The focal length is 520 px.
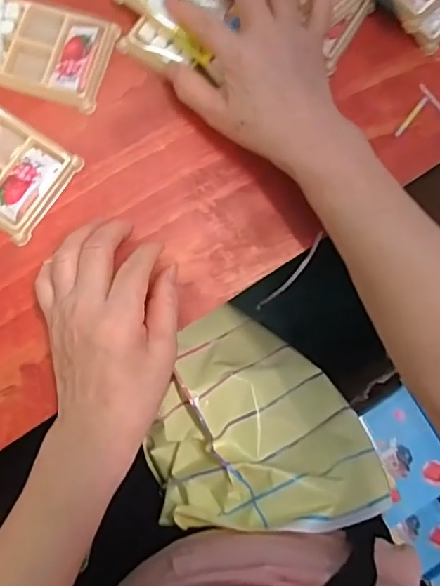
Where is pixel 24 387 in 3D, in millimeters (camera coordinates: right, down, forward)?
(-140, 66, 364)

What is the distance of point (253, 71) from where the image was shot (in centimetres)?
35.0

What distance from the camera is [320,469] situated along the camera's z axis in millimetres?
485

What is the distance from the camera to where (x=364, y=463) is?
0.515 meters

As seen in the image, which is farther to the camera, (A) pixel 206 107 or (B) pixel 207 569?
(B) pixel 207 569

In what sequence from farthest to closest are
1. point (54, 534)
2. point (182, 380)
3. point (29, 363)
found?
point (182, 380), point (29, 363), point (54, 534)

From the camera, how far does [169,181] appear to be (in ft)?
1.293

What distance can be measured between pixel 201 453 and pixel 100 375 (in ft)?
0.741

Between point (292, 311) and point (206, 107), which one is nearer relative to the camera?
point (206, 107)

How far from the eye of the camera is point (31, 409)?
0.362 meters

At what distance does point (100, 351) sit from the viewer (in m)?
0.302

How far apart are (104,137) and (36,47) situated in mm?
90

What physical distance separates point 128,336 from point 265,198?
0.164m

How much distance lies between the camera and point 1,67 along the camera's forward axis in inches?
14.36

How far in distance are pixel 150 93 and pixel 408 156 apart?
214 mm

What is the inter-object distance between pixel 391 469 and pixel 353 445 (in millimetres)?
343

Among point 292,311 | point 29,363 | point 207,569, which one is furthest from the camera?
point 292,311

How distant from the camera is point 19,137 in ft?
1.195

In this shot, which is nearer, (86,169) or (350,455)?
(86,169)

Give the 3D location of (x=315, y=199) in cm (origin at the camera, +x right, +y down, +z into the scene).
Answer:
(6.4, -6.5, 36.0)

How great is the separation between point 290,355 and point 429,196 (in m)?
0.316

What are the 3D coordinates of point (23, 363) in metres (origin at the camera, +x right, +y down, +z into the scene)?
(-0.142, 0.051, 0.367)

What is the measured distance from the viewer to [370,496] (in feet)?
1.663
